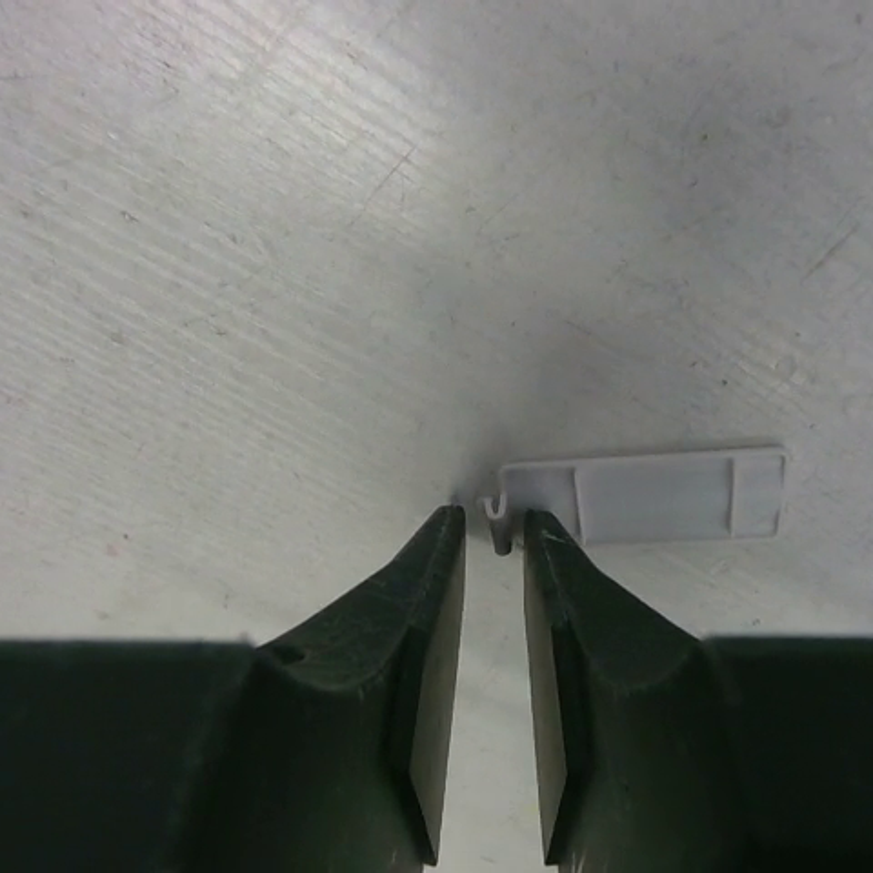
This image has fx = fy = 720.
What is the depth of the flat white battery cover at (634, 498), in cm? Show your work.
True size ≈ 6.0 cm
Edges: (484, 506), (782, 491)
Size in the image = √((782 − 484)² + (506 − 491)²) = 298 px
Depth = focal length × true size / size in the image = 720 × 6.0 / 298 = 14.5 cm
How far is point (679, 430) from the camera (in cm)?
13.5
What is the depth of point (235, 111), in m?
0.11
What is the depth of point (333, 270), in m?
0.12
